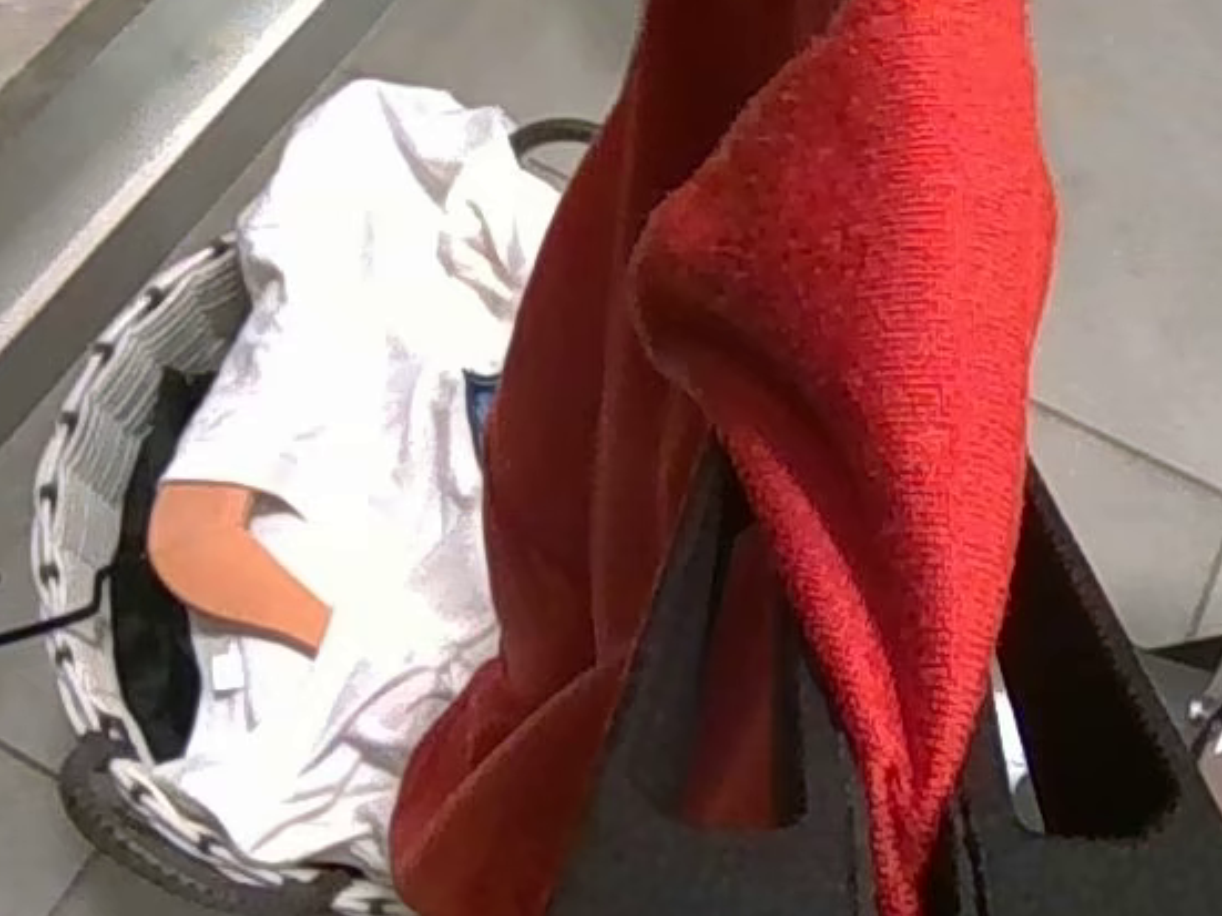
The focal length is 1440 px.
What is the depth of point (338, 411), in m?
0.73
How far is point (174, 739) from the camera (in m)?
0.70
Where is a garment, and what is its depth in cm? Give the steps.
Position in the image: (393, 227)
Endpoints: (288, 864), (393, 86)
Span in pixels = √((393 − 288)² + (864 − 86)²) = 785 px
Actual span ≈ 40.9 cm
Depth = focal length × actual span / span in pixels = 1440 × 40.9 / 785 = 75.0 cm
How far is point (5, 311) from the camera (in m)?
1.01
